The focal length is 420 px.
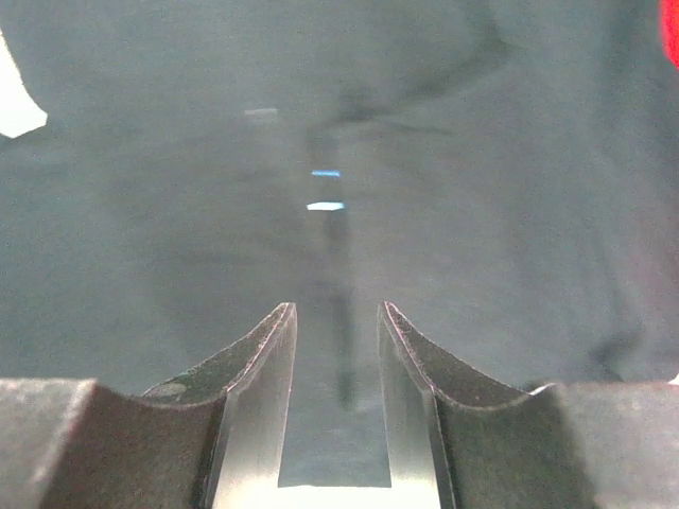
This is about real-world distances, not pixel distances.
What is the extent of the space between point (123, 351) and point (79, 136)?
0.397 feet

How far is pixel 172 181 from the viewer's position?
22.3cm

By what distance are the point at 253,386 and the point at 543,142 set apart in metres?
0.24

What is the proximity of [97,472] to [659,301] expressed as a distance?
1.190 ft

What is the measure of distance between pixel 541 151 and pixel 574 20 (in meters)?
0.07

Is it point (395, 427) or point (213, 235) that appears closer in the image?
point (395, 427)

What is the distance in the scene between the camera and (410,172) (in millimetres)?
243

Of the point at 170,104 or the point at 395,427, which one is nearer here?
the point at 395,427

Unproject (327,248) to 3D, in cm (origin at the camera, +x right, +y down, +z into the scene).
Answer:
(-0.7, -0.6, 24.6)

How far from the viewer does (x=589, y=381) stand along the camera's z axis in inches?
12.04

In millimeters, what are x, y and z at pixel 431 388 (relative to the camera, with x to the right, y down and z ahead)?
(16, 23, 75)

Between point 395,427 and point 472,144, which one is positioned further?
point 472,144

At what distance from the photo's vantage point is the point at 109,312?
0.23 meters

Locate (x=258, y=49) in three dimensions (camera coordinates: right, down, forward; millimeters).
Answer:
(-42, -109, 214)

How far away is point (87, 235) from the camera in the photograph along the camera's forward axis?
0.22m

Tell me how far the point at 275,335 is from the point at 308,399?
17.7cm

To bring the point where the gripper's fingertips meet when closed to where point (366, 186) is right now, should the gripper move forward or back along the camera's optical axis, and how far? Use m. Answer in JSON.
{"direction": "forward", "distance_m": 0.092}

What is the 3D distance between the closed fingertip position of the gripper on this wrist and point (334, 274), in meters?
0.10

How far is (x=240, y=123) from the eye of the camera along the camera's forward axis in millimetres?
221

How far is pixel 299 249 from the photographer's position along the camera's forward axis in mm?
244

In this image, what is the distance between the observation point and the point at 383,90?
229 millimetres

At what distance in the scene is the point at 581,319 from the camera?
0.29 meters

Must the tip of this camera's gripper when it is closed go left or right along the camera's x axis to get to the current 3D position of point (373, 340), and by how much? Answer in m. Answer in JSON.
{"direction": "right", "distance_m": 0.023}

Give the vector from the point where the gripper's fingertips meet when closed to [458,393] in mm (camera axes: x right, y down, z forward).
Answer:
(22, 4, -78)

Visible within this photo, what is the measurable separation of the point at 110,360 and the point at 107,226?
79 mm

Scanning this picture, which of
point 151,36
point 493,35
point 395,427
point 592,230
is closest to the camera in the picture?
point 395,427

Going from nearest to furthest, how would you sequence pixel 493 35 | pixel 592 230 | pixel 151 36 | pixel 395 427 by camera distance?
pixel 395 427, pixel 151 36, pixel 493 35, pixel 592 230
